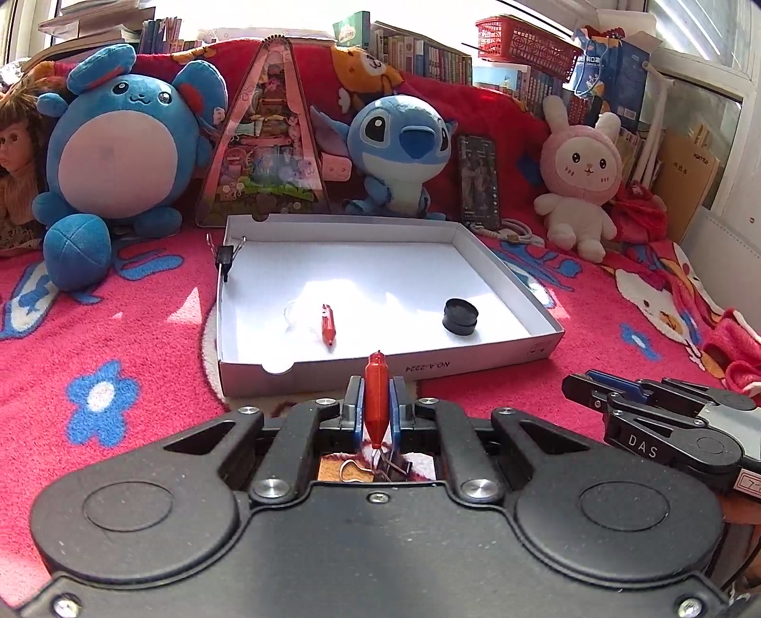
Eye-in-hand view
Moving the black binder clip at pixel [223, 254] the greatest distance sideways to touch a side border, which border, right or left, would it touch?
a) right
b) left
a
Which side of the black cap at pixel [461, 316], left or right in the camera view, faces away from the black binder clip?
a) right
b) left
a
